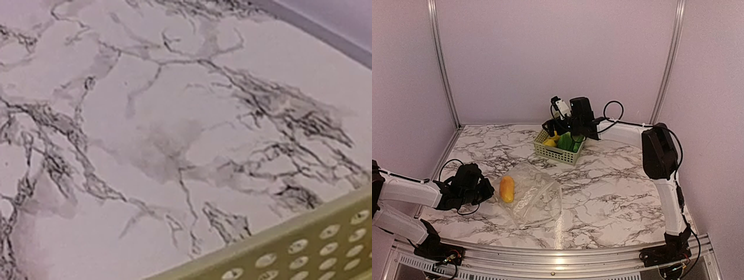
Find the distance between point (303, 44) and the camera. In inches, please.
14.6 in
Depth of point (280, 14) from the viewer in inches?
15.6 in
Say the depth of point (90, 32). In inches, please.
16.7 in
